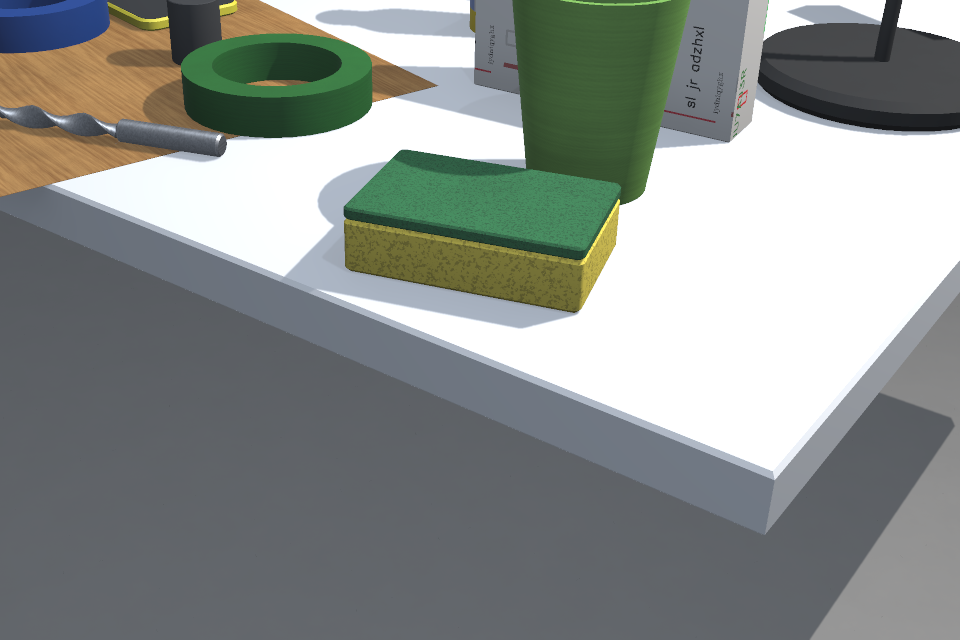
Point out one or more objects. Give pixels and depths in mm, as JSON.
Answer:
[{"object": "sponge", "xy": [483, 229], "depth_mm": 563}]

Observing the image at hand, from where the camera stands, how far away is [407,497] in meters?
1.67

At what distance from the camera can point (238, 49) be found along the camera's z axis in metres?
0.79

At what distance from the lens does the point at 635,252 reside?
0.62 metres

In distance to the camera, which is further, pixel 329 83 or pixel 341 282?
pixel 329 83

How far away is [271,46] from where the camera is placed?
79.5 centimetres

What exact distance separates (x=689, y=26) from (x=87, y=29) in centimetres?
40.1

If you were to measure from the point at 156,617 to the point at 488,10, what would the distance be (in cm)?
93.8

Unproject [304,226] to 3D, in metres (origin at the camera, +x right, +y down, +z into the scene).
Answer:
(-0.086, -0.046, 0.633)

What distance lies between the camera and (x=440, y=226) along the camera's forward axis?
566mm

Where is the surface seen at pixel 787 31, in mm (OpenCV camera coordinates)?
(205, -193, 863)

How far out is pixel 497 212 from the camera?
0.58 meters

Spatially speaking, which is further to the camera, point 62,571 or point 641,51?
point 62,571

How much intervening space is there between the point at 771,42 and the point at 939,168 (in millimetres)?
171

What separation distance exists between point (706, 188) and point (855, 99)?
0.455 feet

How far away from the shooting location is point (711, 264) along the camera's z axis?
0.61 m

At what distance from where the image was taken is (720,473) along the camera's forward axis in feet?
1.59

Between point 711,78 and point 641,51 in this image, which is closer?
point 641,51
